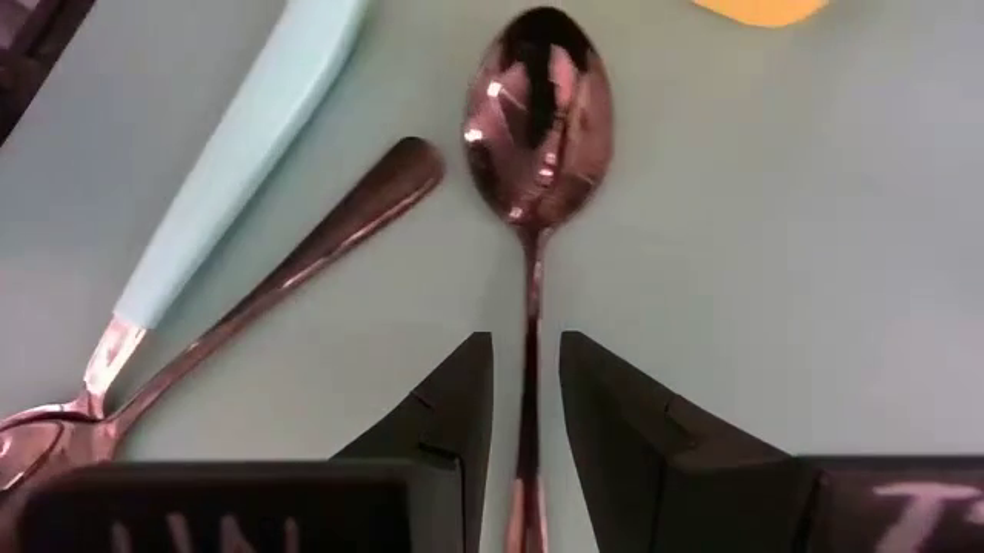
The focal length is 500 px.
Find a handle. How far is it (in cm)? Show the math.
Position in the image: (295, 68)
Edges: (209, 139), (267, 172)
Size in pixels = √((267 − 209)² + (172 − 139)²) = 67 px
True size ≈ 1.9 cm
Depth = focal length × true size ÷ size in pixels = 500 × 1.9 ÷ 67 = 14.2 cm
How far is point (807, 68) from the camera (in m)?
0.140
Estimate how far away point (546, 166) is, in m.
0.126
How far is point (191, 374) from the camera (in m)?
0.140
